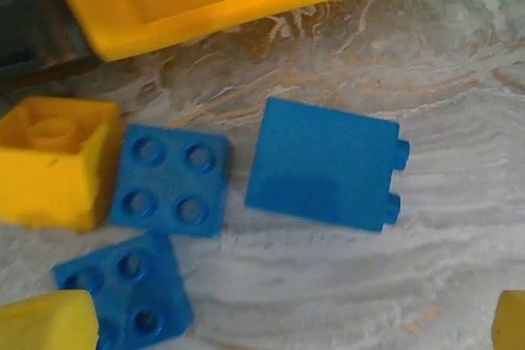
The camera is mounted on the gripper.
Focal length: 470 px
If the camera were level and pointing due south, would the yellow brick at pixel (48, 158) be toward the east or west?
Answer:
East.
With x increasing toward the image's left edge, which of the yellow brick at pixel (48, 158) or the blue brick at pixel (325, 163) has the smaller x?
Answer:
The blue brick.
